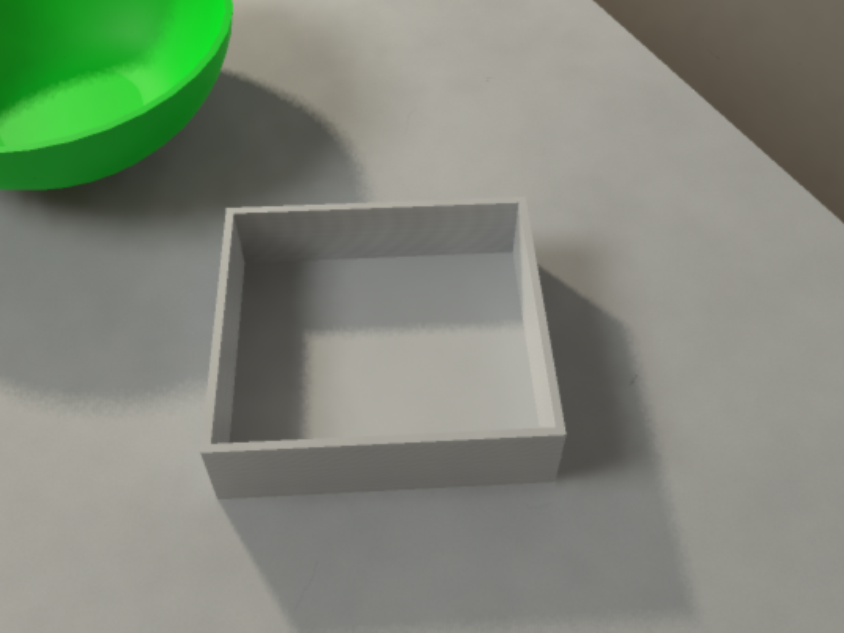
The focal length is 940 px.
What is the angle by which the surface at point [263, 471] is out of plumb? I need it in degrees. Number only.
0
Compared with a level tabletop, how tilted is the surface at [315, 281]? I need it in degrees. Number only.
0
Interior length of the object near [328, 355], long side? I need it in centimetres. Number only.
9.7
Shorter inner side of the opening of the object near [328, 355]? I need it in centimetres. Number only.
8.7
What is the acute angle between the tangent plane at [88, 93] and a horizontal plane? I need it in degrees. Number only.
0
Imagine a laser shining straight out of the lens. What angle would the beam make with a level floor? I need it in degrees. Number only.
54
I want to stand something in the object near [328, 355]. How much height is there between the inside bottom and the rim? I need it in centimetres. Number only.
2.6
